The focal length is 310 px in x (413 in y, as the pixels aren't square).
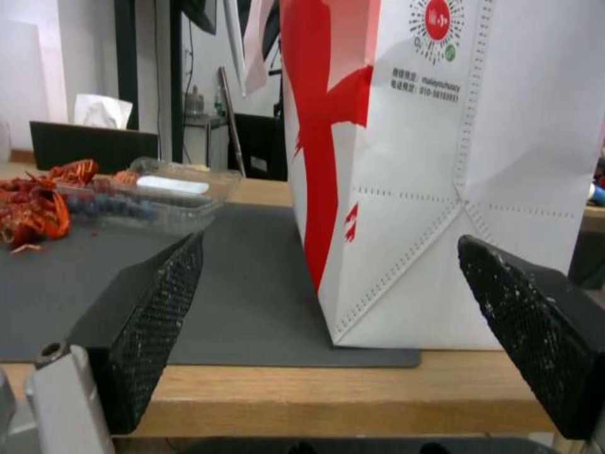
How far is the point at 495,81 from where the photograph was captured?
0.214 meters

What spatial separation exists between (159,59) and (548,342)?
139.0 cm

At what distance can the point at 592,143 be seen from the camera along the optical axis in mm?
223

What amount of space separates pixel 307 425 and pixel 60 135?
0.744 metres

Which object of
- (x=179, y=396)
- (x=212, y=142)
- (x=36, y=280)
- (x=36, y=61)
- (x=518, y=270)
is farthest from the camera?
(x=212, y=142)

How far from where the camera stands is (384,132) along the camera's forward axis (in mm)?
210

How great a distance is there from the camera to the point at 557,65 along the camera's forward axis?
0.212 m

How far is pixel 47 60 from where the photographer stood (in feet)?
2.272

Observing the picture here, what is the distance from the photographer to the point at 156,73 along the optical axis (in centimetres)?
118.0

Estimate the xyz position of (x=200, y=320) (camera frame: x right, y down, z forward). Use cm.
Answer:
(-8.8, 6.1, 26.1)

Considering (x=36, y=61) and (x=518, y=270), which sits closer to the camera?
(x=518, y=270)

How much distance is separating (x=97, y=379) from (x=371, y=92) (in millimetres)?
190

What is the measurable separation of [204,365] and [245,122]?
8.379 ft

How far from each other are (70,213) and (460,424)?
1.561 feet

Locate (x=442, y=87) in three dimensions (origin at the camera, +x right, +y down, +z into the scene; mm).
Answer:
(99, -73, 212)

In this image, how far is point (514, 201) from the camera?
231mm

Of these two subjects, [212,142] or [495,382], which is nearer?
[495,382]

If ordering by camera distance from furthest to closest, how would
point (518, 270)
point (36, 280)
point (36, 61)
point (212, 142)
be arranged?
point (212, 142), point (36, 61), point (36, 280), point (518, 270)

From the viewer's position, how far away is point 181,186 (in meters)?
0.539

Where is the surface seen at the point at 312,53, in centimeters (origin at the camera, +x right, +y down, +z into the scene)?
(0.9, -11.4, 26.4)

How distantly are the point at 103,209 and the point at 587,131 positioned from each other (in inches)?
20.71

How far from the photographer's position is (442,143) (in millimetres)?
219

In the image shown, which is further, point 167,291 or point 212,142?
point 212,142
